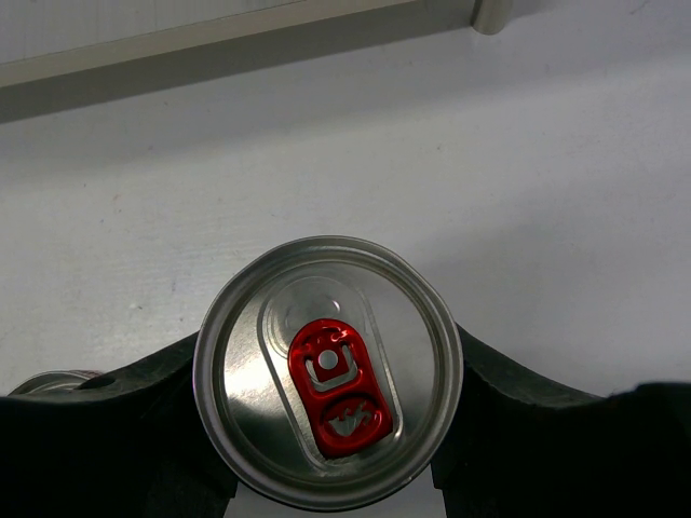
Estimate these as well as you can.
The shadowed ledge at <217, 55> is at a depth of 31.1 centimetres.
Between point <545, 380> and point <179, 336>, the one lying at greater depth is point <179, 336>.
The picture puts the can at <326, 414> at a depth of 7.9 centimetres.
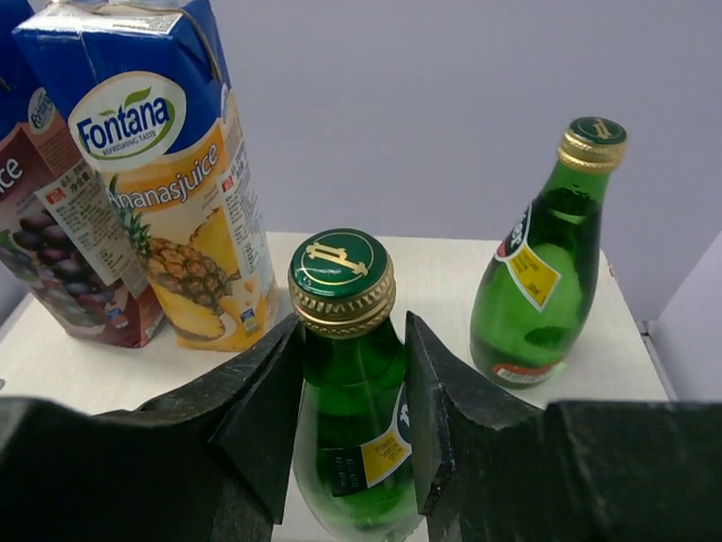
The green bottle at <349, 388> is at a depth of 13.4 centimetres.
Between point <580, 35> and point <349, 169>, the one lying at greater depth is point <349, 169>.
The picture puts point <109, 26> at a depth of 17.5 centimetres.
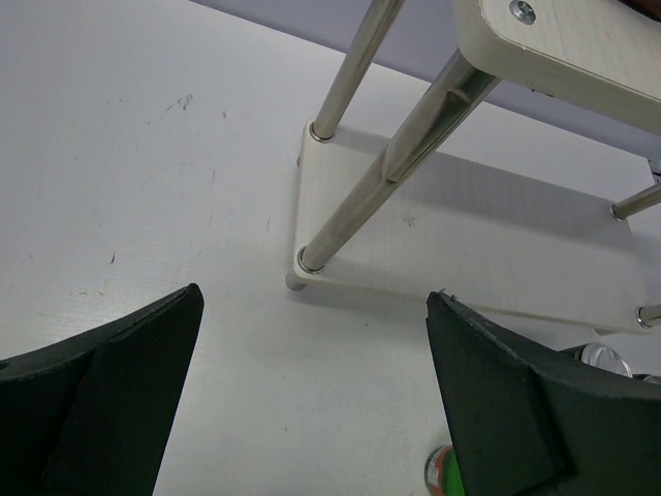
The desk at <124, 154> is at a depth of 44.4 centimetres.
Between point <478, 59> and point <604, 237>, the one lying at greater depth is point <604, 237>.
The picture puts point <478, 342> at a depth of 9.7 centimetres.
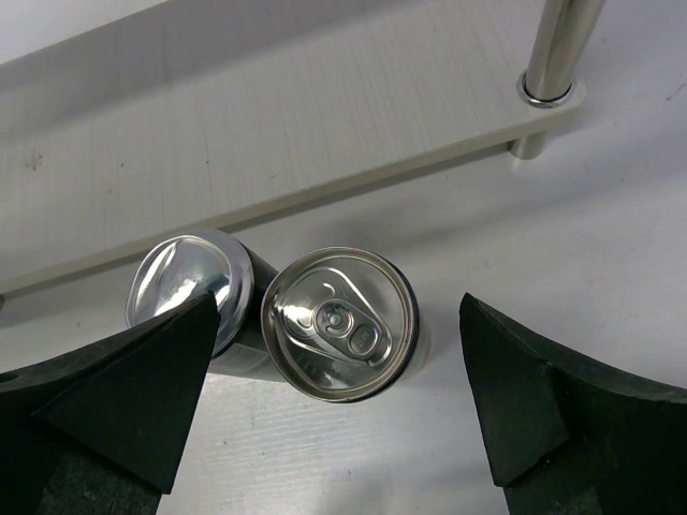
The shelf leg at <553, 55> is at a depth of 20.9 centimetres.
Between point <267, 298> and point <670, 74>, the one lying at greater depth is point <670, 74>.
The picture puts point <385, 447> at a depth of 26.6 centimetres.
